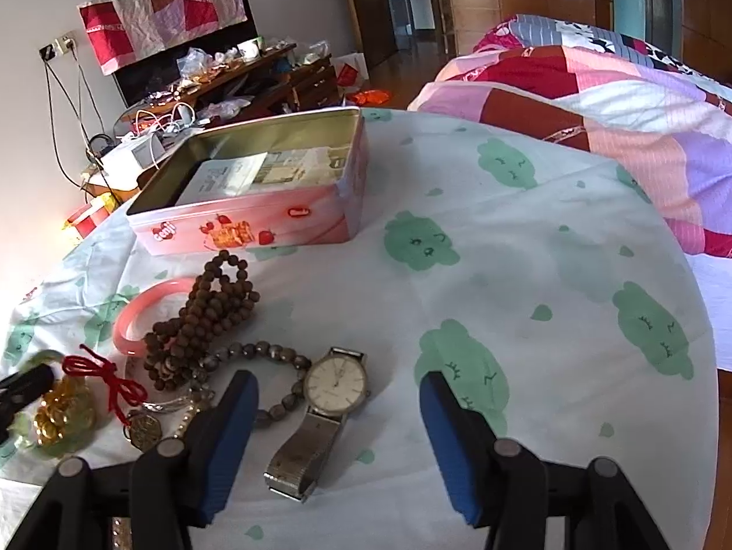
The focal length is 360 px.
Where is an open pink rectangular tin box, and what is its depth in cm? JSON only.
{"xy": [258, 225], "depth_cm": 25.5}
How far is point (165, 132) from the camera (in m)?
1.159
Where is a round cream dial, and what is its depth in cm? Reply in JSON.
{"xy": [328, 397], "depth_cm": 16.7}
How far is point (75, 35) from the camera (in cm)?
90.6
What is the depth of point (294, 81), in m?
1.605
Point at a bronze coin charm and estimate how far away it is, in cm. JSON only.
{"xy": [109, 382], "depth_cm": 17.4}
